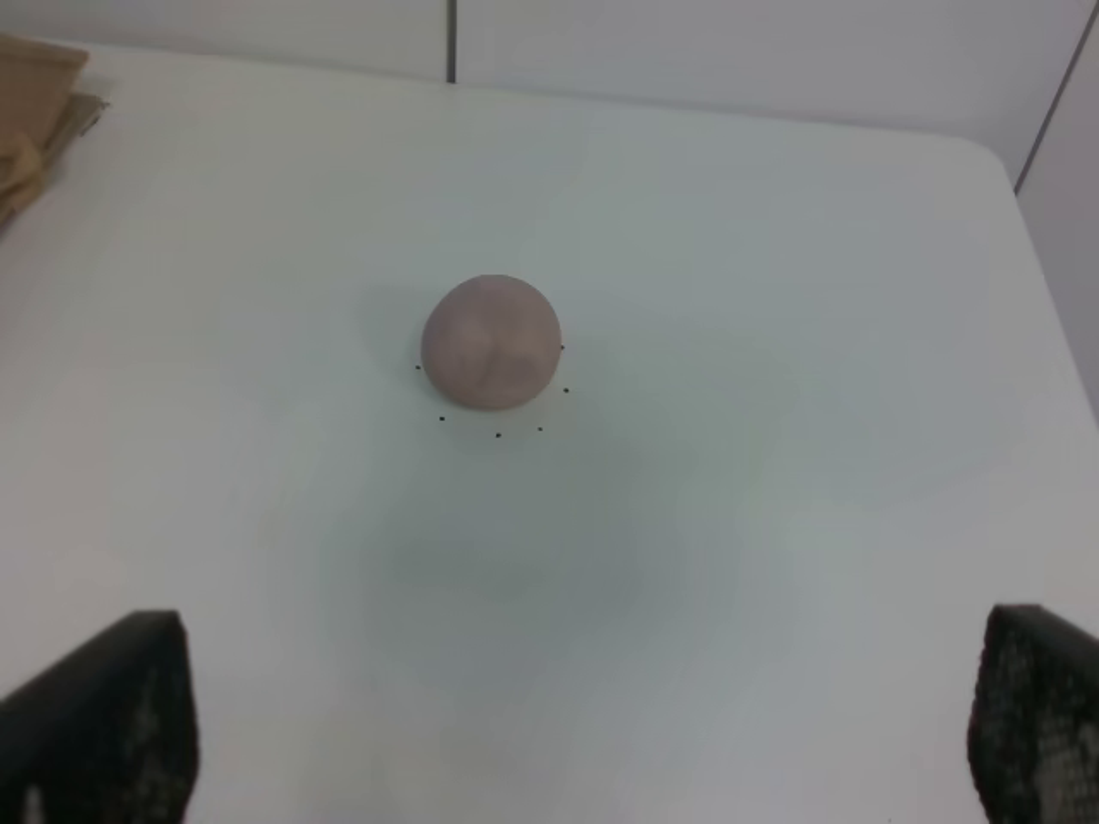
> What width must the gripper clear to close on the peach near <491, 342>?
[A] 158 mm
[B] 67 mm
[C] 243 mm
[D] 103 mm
[B] 67 mm
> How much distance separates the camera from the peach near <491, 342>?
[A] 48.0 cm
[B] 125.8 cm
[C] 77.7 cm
[A] 48.0 cm
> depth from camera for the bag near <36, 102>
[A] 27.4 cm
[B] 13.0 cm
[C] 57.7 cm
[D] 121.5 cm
[C] 57.7 cm
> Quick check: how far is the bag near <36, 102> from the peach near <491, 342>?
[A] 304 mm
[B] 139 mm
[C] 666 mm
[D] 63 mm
[A] 304 mm
